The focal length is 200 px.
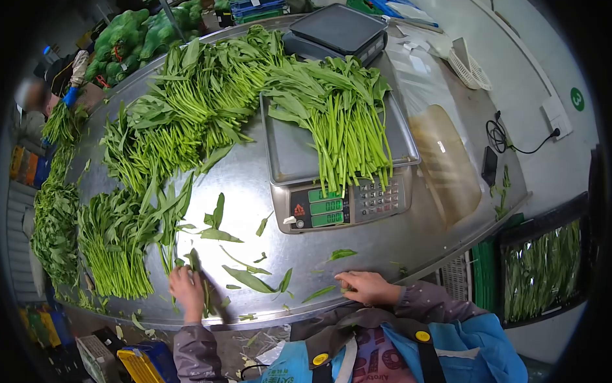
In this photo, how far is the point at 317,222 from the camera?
448 mm

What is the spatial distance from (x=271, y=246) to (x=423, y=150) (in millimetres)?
533

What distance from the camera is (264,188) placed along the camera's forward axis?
0.506 meters

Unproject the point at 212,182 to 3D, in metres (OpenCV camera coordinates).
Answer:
(-0.253, -0.025, 0.498)

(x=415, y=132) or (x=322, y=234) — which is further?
(x=415, y=132)

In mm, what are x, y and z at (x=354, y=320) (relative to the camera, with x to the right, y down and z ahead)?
(71, 181, 233)

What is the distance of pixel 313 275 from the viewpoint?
1.487ft

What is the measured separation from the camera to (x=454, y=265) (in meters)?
0.794

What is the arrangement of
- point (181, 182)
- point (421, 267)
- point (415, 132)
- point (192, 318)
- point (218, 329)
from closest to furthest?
1. point (192, 318)
2. point (218, 329)
3. point (421, 267)
4. point (181, 182)
5. point (415, 132)

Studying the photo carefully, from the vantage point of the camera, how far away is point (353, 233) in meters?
0.476

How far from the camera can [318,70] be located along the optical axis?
383 mm

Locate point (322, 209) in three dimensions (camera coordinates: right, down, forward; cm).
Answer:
(3.7, 4.0, 44.1)

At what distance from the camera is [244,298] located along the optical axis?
432mm

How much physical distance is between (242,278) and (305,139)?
362mm

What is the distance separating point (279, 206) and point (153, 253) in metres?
0.418

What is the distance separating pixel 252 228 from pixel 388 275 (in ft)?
1.234

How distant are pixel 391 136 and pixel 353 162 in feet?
0.513

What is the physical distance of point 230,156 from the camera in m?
0.518

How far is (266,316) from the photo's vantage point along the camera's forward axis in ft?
1.389

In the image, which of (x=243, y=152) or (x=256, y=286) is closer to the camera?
(x=256, y=286)

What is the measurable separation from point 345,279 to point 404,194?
0.246m

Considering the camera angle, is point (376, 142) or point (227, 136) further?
point (227, 136)

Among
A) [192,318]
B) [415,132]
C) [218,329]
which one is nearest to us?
[192,318]
